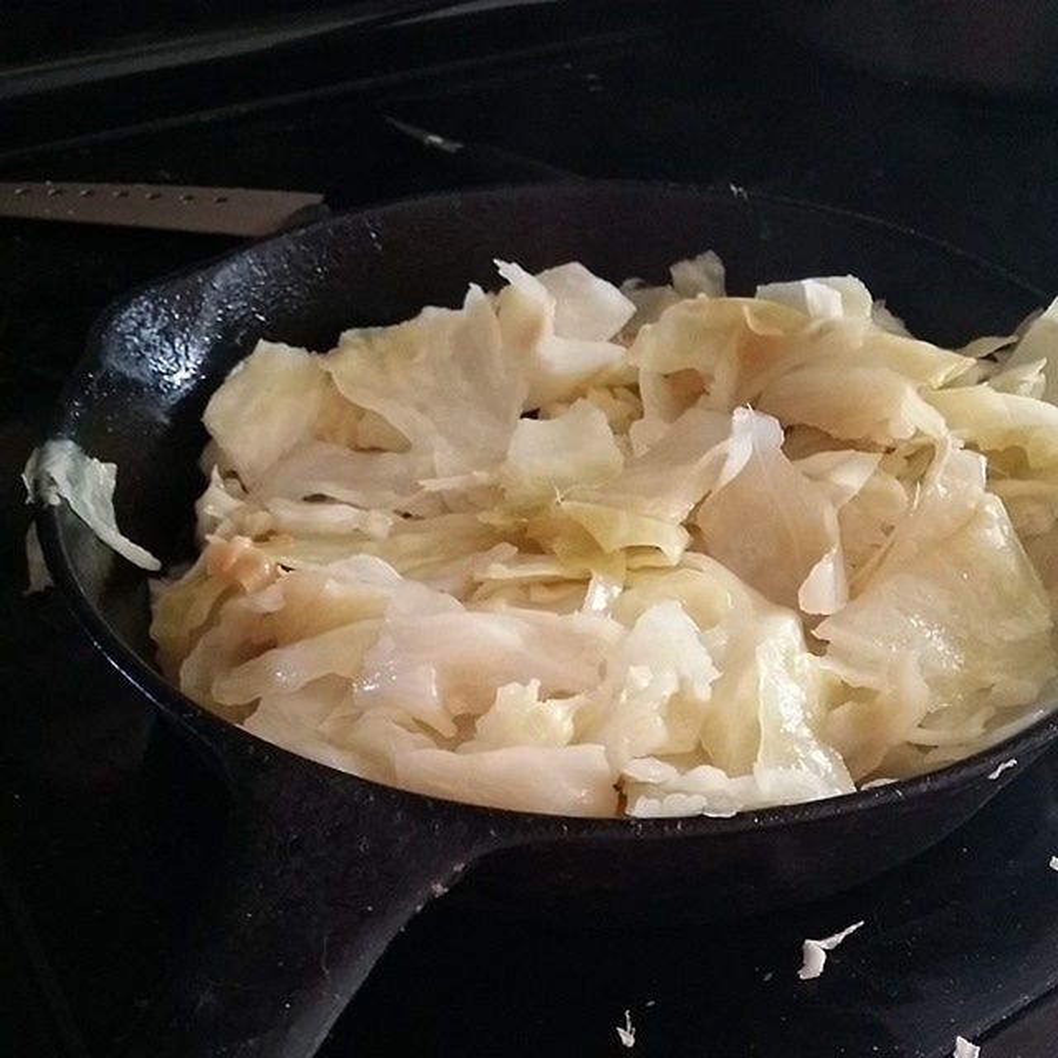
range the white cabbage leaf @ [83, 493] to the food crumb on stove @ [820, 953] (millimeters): 228
